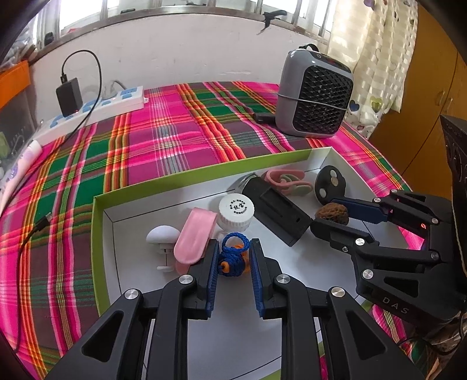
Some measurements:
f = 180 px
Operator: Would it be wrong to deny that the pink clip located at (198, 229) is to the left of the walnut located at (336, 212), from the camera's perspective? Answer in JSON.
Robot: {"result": "yes"}
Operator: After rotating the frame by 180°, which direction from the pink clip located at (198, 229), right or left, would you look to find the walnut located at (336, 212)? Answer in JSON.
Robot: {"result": "left"}
